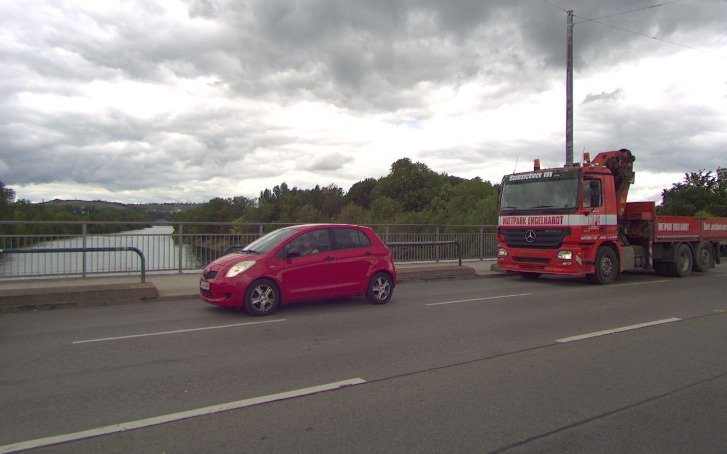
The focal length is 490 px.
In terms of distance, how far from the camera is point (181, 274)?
11478 mm

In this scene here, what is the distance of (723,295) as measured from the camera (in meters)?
9.88

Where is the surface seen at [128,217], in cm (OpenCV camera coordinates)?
(-582, -22, 1159)

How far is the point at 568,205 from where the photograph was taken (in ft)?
41.2

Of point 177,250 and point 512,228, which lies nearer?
point 177,250

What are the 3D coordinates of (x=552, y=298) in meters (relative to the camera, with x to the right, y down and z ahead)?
(3.49, 1.27, 9.42)

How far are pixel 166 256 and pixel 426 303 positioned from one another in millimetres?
7117

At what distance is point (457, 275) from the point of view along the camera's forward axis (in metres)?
13.5

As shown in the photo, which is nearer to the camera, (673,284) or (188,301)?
(188,301)

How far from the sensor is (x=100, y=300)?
866cm

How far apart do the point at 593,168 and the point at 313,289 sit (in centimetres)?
840

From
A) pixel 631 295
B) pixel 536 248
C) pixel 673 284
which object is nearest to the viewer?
pixel 631 295

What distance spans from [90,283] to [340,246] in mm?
4722

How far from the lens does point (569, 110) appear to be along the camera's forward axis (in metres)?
23.1

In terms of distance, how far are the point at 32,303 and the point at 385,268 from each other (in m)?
6.36

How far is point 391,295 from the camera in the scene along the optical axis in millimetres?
9699

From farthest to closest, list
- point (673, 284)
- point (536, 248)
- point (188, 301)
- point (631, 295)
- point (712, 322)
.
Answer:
point (536, 248)
point (673, 284)
point (631, 295)
point (188, 301)
point (712, 322)

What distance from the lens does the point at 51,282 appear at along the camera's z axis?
9.80 meters

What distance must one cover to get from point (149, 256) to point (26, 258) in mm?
2626

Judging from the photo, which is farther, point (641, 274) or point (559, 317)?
point (641, 274)

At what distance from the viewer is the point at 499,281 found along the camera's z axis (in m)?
12.0

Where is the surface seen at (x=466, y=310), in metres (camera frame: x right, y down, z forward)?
(1.64, 1.29, 8.02)

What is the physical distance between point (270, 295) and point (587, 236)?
8.80m
